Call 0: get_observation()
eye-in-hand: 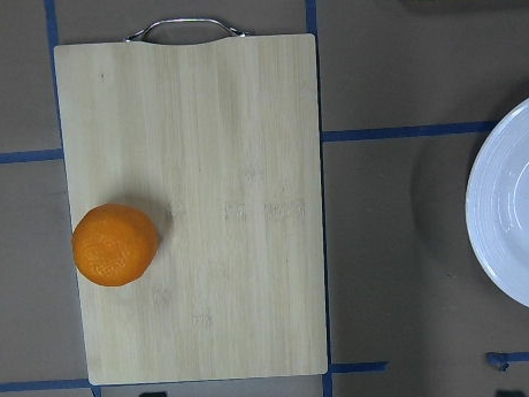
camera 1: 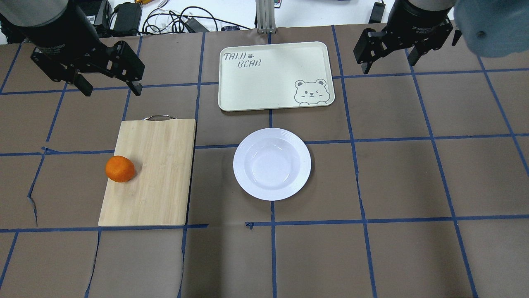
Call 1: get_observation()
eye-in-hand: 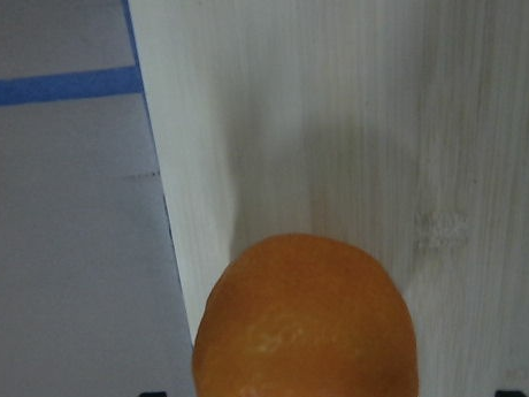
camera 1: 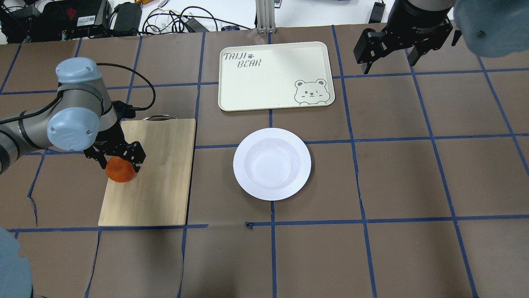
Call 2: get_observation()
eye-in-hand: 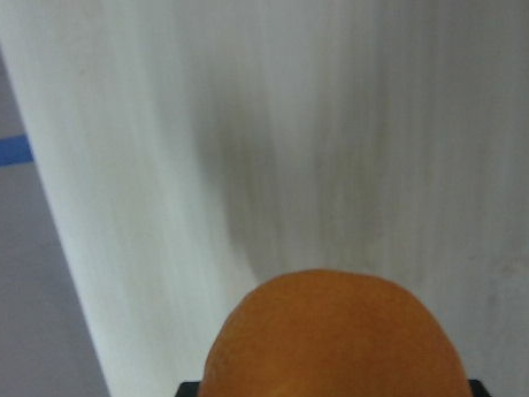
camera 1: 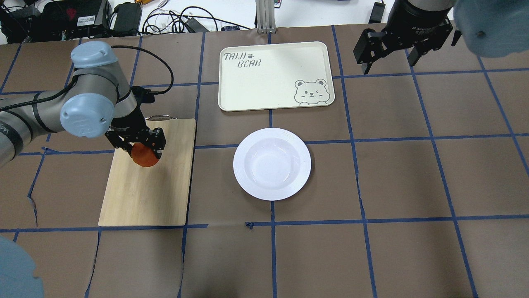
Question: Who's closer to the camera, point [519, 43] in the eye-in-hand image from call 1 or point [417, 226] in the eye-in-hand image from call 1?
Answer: point [519, 43] in the eye-in-hand image from call 1

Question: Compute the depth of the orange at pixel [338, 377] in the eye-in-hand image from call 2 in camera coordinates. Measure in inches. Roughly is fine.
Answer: 4 inches

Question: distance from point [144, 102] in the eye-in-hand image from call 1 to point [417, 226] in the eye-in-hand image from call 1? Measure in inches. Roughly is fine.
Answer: 4 inches

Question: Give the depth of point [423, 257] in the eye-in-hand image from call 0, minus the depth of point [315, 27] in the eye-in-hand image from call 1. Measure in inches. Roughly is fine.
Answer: 14 inches

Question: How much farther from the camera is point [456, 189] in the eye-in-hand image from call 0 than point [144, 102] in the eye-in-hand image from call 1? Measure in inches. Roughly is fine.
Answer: 13 inches

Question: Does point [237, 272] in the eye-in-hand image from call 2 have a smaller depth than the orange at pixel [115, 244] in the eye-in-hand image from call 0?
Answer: yes

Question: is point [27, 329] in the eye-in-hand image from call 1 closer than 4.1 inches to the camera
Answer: no

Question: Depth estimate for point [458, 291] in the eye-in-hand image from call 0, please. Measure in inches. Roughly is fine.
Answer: 21 inches

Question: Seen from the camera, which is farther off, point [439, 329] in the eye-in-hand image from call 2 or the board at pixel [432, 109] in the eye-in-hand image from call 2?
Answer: the board at pixel [432, 109] in the eye-in-hand image from call 2

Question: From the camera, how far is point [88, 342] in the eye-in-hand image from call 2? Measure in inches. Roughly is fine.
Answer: 9 inches

